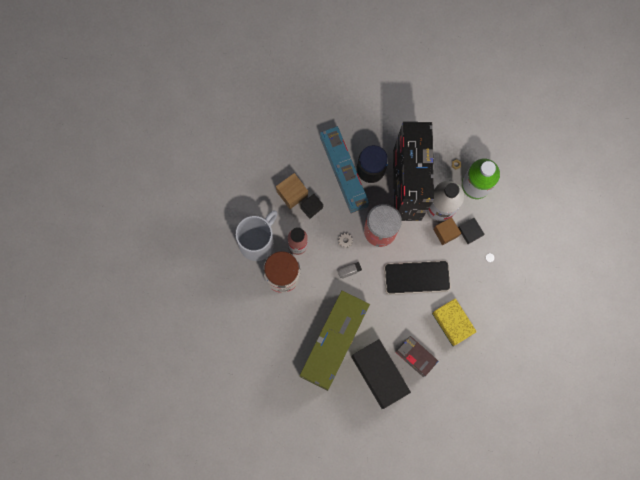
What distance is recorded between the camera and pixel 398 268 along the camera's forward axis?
2.13 m

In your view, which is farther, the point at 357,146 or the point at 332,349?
the point at 357,146

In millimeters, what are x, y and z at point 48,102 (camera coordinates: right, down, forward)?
(-618, -313, 2197)

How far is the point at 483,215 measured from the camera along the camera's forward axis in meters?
2.17

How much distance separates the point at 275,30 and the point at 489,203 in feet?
2.08

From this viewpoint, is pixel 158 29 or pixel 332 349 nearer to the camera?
pixel 332 349

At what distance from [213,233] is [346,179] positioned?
12.55 inches

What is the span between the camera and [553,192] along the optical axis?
2180mm

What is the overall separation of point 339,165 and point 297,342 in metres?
0.40

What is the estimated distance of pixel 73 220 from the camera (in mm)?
2146

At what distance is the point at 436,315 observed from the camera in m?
2.08

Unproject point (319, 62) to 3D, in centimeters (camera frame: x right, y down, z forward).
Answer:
(-0.1, -41.0, 222.8)

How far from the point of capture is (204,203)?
215.9 centimetres

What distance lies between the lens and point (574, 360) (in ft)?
6.92

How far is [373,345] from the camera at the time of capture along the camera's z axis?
80.15 inches

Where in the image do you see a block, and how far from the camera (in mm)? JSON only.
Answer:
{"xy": [311, 206], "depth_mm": 2120}

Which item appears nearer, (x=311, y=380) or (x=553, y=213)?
(x=311, y=380)

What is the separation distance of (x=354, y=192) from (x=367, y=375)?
0.40 metres
